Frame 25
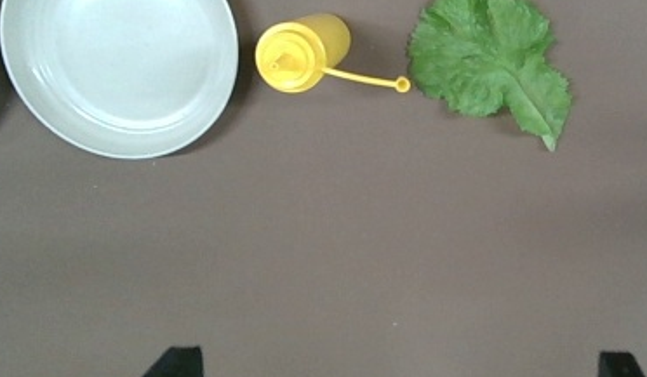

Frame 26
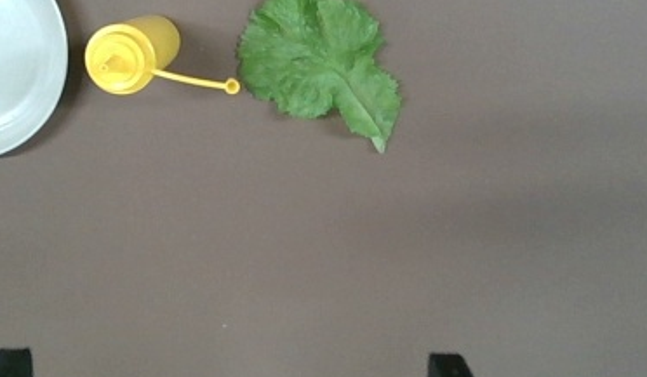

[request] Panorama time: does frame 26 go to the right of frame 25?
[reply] yes
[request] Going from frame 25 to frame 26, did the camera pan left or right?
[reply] right
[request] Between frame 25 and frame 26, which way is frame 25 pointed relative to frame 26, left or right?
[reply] left
